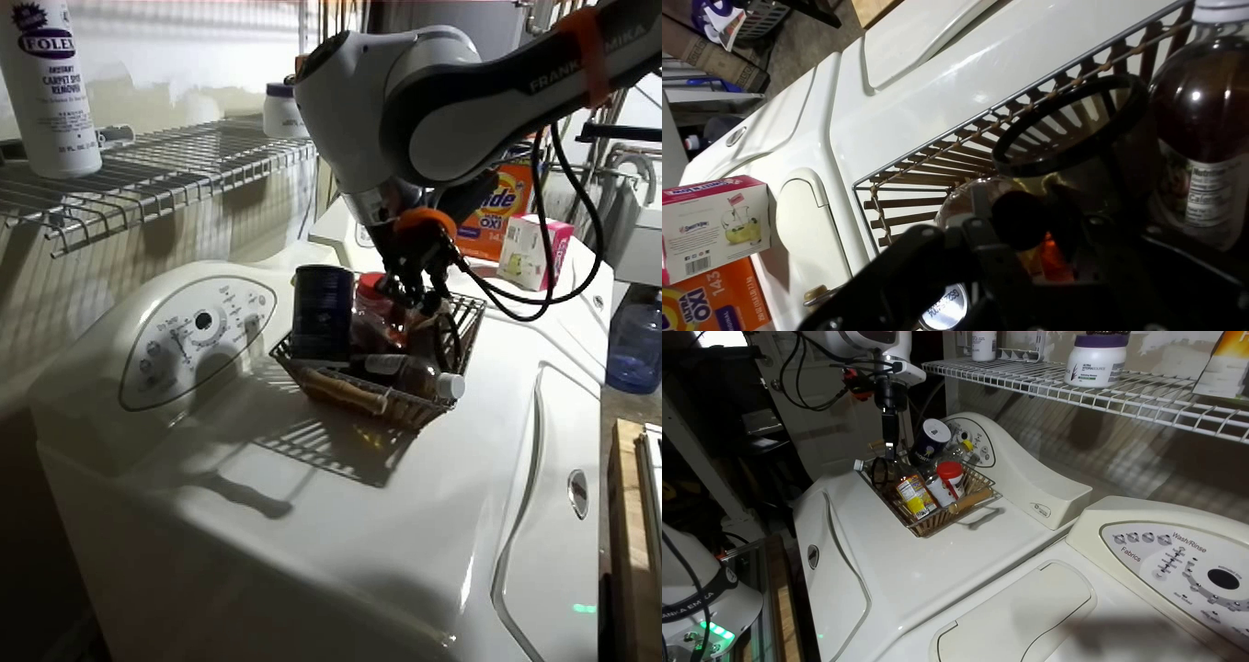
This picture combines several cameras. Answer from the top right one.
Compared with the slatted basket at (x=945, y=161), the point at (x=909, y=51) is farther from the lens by 11.3 cm.
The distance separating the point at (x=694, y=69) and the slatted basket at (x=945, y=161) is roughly 240.6 cm.
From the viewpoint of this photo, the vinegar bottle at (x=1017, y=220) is 15.7 cm away.
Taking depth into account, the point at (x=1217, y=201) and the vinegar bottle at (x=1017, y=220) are 10.2 cm apart.
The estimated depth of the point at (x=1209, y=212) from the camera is 17.1 cm.
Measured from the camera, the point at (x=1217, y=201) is 16.7 cm away.
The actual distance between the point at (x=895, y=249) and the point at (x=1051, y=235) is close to 8.2 cm.
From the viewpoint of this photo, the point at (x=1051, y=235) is 16.1 cm away.
